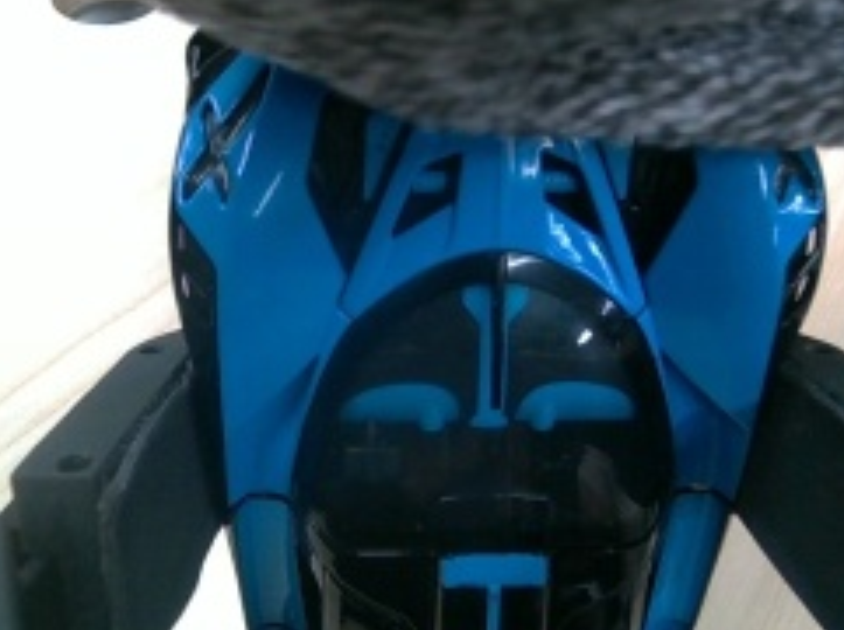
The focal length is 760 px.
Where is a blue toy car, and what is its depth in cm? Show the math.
Location: (492, 309)
Endpoints: (197, 380), (736, 485)
Size in the image = sqrt((736 - 197)^2 + (485 - 380)^2) = 549 px
Actual size ≈ 5.8 cm
Distance = focal length * actual size / size in the image = 760 * 5.8 / 549 = 8.0 cm
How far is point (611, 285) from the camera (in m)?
0.073
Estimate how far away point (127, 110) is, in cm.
30.7
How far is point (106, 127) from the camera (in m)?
0.299
